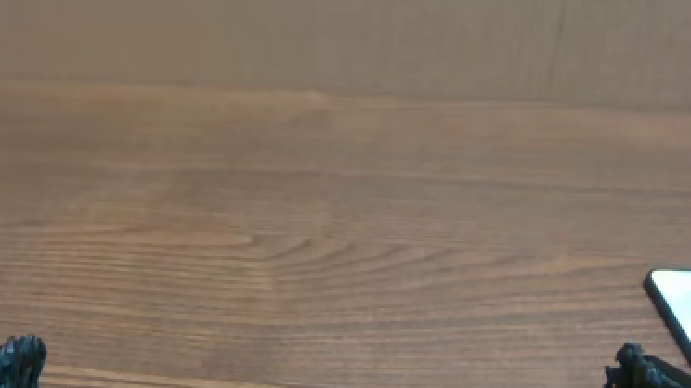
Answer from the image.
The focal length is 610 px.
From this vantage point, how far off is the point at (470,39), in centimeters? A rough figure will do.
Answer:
59 centimeters
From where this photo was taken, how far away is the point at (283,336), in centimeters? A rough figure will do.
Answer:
33 centimeters
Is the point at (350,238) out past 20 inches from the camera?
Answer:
No
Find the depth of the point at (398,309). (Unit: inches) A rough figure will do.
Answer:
14 inches
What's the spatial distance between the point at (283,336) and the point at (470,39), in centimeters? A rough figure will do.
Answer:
37 centimeters
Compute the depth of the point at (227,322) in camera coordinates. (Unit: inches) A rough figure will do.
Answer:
13 inches
